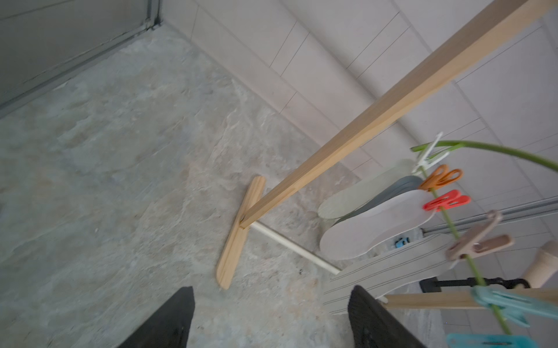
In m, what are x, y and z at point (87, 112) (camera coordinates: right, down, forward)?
(-0.291, -0.105, 0.308)

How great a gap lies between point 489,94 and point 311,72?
40.9cm

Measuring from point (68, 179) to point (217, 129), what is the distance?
0.252 m

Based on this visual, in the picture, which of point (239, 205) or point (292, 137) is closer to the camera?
point (239, 205)

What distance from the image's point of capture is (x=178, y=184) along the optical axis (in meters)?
0.340

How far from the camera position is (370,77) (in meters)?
0.487

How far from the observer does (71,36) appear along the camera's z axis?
0.322 m

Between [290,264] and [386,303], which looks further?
[386,303]

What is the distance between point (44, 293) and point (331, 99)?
0.633m

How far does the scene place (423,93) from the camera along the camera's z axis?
0.143 metres

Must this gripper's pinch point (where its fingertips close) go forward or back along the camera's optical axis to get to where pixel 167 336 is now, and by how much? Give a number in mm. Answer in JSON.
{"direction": "back", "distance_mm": 24}

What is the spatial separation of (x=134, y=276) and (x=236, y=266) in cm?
14.6

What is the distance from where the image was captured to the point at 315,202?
51.0 centimetres

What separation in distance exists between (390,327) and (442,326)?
0.906 meters

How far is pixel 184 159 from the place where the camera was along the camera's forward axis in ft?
1.192

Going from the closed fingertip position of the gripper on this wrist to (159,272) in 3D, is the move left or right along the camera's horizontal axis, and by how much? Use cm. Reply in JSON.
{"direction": "left", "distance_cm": 15.8}

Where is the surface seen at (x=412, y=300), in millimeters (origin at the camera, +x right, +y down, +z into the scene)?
(321, 251, 441)

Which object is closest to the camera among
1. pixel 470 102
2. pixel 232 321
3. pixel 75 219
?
pixel 75 219

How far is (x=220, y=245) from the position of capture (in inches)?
13.31

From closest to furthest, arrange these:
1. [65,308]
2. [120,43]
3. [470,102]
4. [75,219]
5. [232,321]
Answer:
[65,308]
[75,219]
[232,321]
[120,43]
[470,102]

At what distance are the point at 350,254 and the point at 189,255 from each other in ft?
0.934

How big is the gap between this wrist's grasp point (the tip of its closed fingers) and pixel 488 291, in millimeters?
232

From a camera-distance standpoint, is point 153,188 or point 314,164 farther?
point 153,188

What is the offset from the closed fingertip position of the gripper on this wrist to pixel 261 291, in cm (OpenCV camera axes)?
(-1.6, 13.1, 25.0)

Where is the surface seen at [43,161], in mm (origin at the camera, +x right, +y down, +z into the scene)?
(-300, -26, 256)

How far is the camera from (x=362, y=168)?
2.277 ft

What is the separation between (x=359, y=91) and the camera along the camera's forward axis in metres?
0.516
